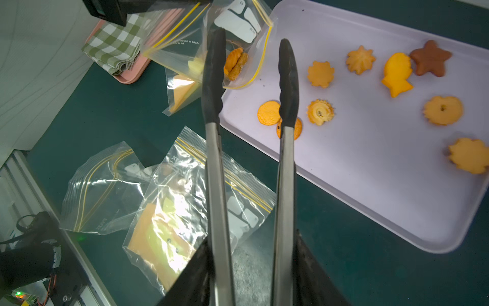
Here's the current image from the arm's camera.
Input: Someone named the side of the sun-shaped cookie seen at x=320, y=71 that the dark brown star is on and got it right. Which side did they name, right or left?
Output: right
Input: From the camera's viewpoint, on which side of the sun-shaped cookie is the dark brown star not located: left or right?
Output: left
